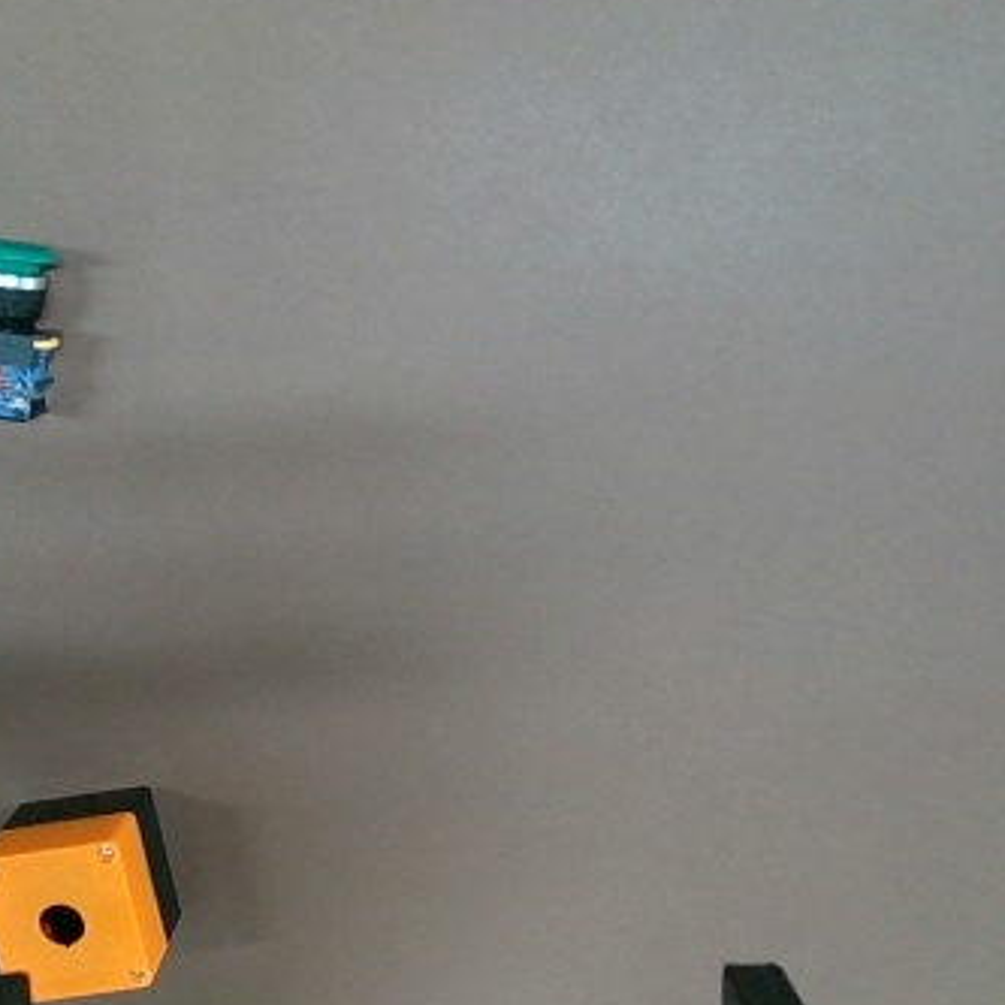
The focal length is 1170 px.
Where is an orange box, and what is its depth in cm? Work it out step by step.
Location: (70, 876)
Edge pixels: (62, 801), (89, 995)
Span in pixels = sqrt((89 - 62)^2 + (995 - 801)^2) = 196 px
Physical span ≈ 9.5 cm
Distance = focal length * physical span / span in pixels = 1170 * 9.5 / 196 = 56.7 cm
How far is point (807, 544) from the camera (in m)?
0.570
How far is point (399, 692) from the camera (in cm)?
59.0
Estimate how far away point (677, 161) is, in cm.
52.9
